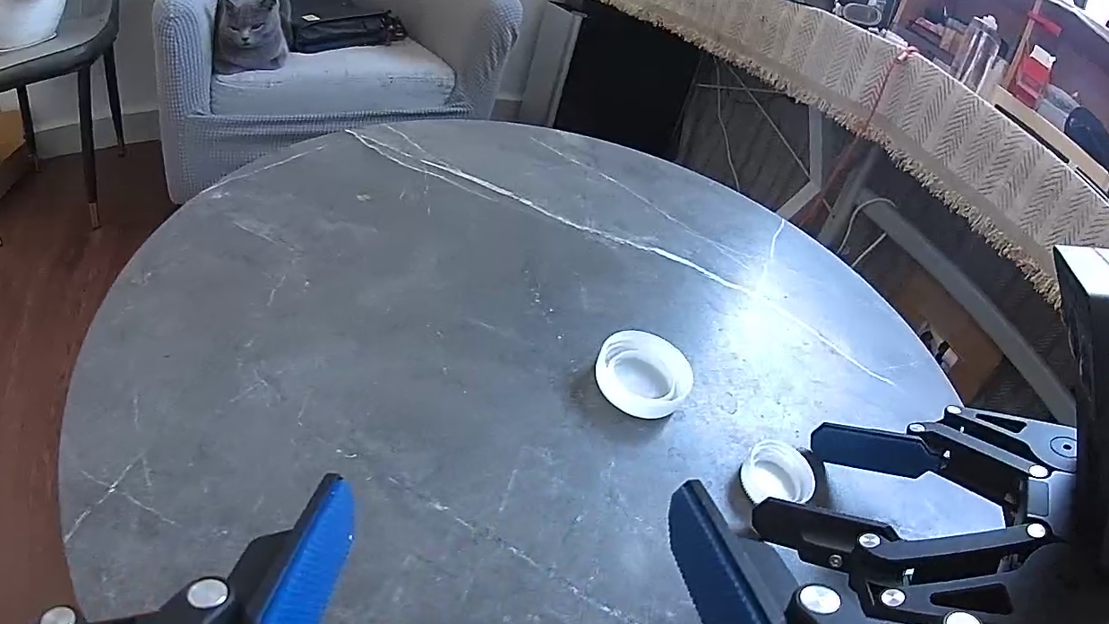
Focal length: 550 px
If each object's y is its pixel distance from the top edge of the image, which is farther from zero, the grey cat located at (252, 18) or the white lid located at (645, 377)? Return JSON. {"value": "the white lid"}
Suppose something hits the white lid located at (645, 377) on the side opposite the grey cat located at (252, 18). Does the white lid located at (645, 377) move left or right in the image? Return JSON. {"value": "left"}
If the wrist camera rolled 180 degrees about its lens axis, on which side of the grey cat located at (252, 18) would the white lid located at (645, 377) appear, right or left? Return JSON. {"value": "left"}
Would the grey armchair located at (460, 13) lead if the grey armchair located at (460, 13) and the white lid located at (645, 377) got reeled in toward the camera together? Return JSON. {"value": "no"}
